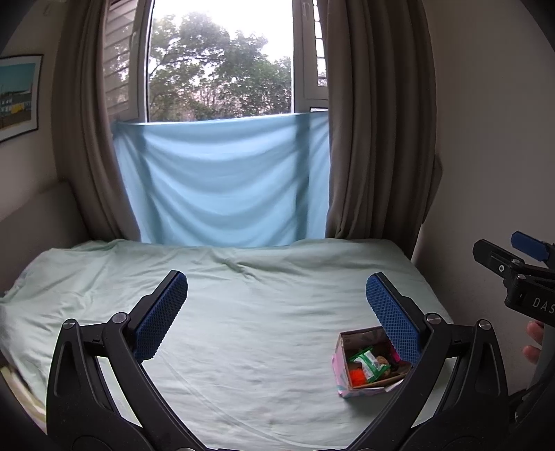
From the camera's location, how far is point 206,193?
1087mm

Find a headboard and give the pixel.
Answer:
(38,215)

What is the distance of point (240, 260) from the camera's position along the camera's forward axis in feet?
3.108

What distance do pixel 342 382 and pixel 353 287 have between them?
1.532 ft

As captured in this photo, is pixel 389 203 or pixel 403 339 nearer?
pixel 403 339

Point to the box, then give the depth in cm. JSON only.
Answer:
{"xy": [342, 375], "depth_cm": 42.2}

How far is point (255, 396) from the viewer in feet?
1.440

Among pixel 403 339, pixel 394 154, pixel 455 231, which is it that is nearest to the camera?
pixel 403 339

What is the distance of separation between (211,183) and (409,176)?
100.6 centimetres

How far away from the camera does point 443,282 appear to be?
758 millimetres

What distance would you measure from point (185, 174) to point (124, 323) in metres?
1.087

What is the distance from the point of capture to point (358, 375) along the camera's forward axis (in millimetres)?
406

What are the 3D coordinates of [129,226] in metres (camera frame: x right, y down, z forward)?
(-0.852, 0.051, 1.037)

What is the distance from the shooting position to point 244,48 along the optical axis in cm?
85.9

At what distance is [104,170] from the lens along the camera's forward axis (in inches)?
32.26

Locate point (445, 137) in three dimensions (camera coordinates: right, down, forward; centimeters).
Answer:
(79.2, -37.2, 69.9)

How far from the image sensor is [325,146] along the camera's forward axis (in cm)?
99.7

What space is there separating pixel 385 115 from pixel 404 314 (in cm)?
98.4

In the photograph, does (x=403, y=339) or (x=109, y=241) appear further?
(x=109, y=241)
